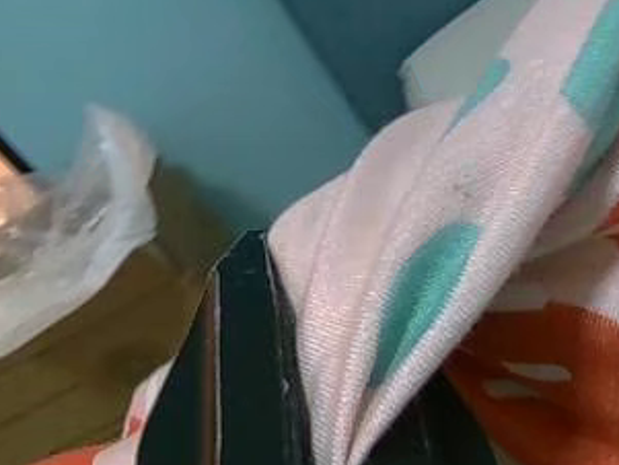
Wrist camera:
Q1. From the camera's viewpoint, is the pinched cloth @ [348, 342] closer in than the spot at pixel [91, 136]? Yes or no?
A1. yes

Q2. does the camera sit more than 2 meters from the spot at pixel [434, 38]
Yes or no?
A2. no

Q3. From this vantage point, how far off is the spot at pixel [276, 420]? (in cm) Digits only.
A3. 7

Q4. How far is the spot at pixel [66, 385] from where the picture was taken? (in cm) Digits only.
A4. 93

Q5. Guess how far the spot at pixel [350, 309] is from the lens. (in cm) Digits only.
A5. 8

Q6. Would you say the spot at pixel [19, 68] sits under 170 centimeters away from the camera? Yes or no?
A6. yes

